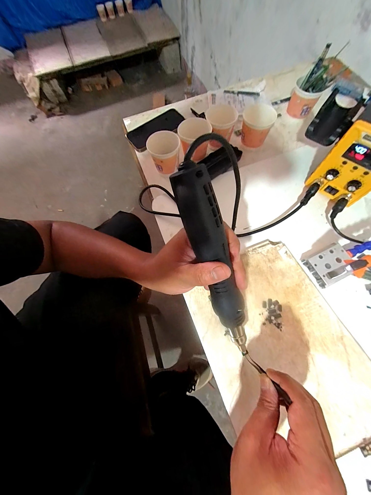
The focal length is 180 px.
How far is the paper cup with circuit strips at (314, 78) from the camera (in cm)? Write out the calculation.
Edge pixels: (331, 43), (290, 117)
Real size: about 20.2 cm
Apparent size = sqrt((331 - 290)^2 + (117 - 43)^2) = 85 px
Distance from the camera = focal length * real size / apparent size = 180 * 20.2 / 85 = 42.8 cm
